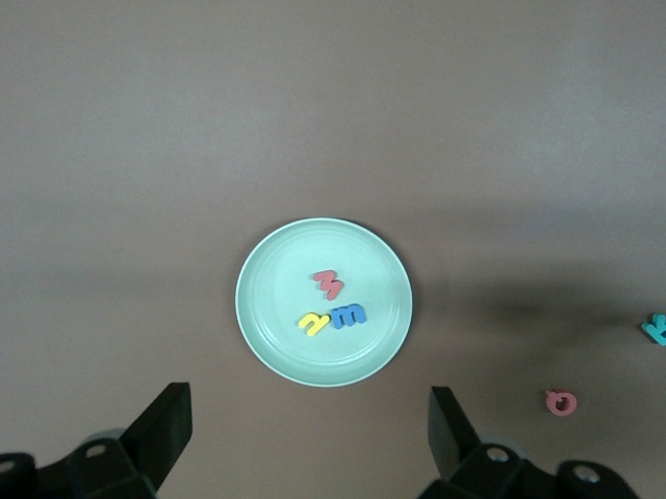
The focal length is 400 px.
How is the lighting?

Dim and soft, with faint shadows

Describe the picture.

A round mint plate holding three colourful letter shapes sits on a plain greyish-brown surface, with two more letter shapes off to the right and black gripper fingers at the bottom.

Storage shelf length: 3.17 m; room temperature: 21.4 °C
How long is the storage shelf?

3.17 m

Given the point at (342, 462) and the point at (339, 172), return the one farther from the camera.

That's the point at (342, 462).

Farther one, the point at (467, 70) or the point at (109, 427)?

The point at (109, 427) is further.

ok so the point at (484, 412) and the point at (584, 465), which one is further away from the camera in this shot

The more distant is the point at (484, 412).

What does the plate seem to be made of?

It looks like it is made of plastic.

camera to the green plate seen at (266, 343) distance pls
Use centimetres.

Estimated at 48.2 centimeters.

